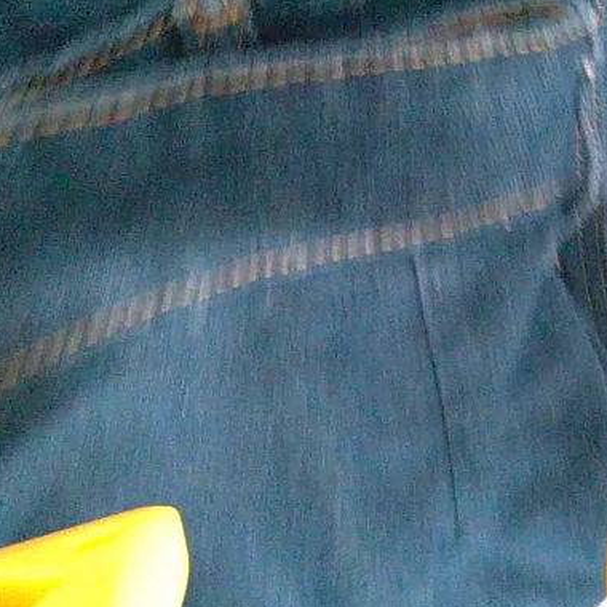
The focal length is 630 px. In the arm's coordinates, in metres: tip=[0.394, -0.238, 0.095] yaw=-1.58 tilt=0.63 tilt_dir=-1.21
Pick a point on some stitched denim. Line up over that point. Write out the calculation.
Stitched denim: pixel (307, 404)
Where the gripper would land: (224, 388)
Offset right in the picture ≈ 0.022 m
Offset up in the picture ≈ -0.009 m
Picture right, in the arm's axes = (cos(yaw), sin(yaw)) = (cos(-1.58), sin(-1.58)) = (-0.009, -1.000)
Picture up, in the arm's axes = (-sin(yaw), cos(yaw)) = (1.000, -0.009)
Move = offset right · picture right + offset up · picture up = 0.022 · (-0.009, -1.000) + (-0.009) · (1.000, -0.009) = (-0.009, -0.022) m
New position = tip + move = (0.394, -0.238) + (-0.009, -0.022) = (0.385, -0.260) m
Distance to move = √((-0.009)² + (-0.022)²) = 0.024 m
Already lined up (within 0.02 m)? 0.024 ≥ 0.02, so no
